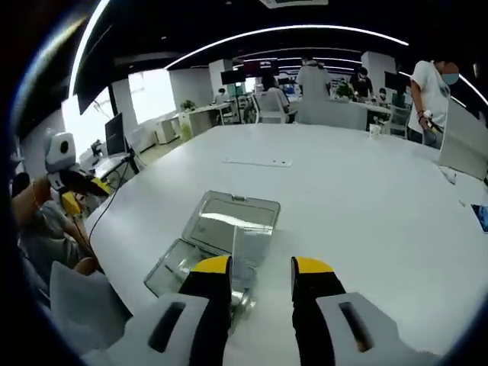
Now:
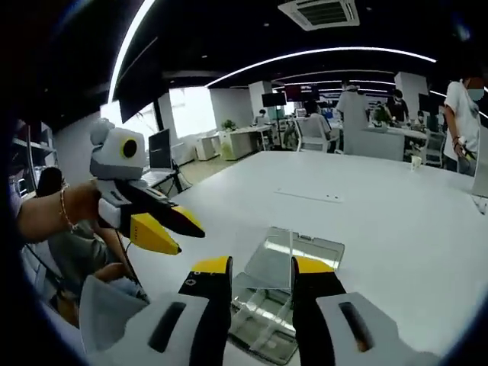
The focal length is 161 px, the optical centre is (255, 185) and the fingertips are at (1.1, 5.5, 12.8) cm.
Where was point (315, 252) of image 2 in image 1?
[250, 214]
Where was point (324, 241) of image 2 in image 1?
[257, 200]
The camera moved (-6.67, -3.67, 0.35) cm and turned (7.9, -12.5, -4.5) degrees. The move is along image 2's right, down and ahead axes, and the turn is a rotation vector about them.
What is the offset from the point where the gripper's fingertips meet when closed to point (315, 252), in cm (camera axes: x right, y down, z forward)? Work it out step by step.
Match in image 1: (250, 214)
Lens distortion: too large to triangulate
Depth by eye ≈ 26.6 cm
Right of the camera ≈ 11.0 cm
Down from the camera ≈ 12.4 cm
Offset = (right, down, depth) − fingertips = (11.0, 12.4, 26.6) − (1.1, 5.5, 12.8) = (9.9, 6.9, 13.8) cm
Between the fingers? no
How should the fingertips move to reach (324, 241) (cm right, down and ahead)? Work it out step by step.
Match in image 1: (257, 200)
Lens distortion: too large to triangulate
Depth by eye ≈ 27.6 cm
Right of the camera ≈ 13.2 cm
Down from the camera ≈ 10.7 cm
Offset = (right, down, depth) − fingertips = (13.2, 10.7, 27.6) − (1.1, 5.5, 12.8) = (12.1, 5.2, 14.8) cm
Between the fingers? no
